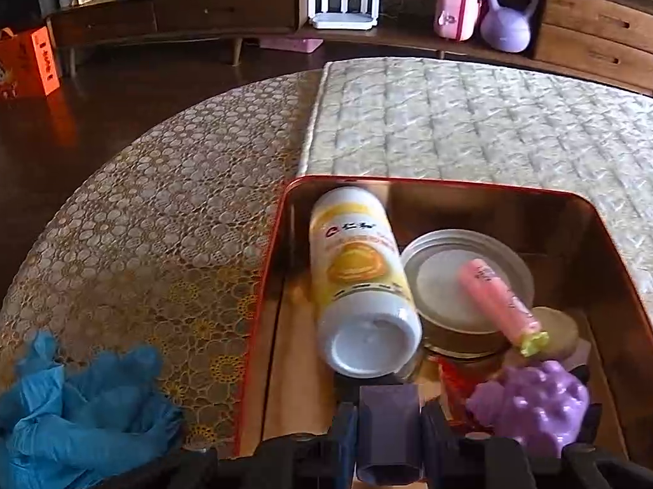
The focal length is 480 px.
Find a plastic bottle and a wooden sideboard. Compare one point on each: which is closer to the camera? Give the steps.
Plastic bottle: pixel (366, 317), depth ~ 18.8 cm
Wooden sideboard: pixel (613, 37), depth ~ 132.7 cm
Depths: 18.8 < 132.7
Answer: plastic bottle
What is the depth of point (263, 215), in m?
0.332
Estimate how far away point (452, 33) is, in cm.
144.1
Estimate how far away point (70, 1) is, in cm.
135.4
